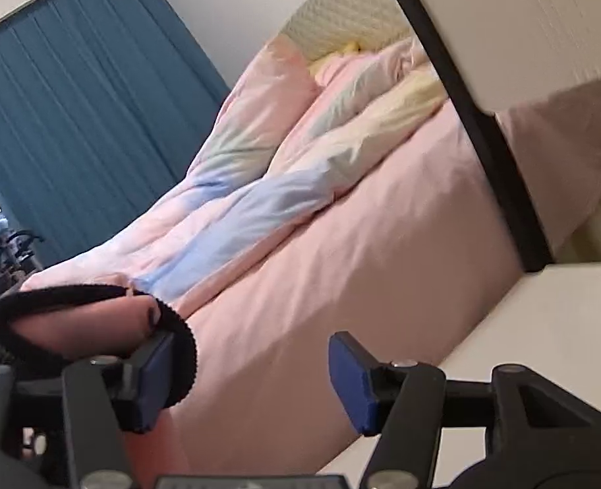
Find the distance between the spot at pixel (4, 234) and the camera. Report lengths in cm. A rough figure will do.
roughly 260 centimeters
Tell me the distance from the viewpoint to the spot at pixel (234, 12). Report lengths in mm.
roughly 2456 millimeters
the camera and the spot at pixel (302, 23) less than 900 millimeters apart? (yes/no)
no
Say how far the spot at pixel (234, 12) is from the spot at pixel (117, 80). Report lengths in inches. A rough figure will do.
roughly 39 inches
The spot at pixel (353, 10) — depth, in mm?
roughly 1589 millimeters
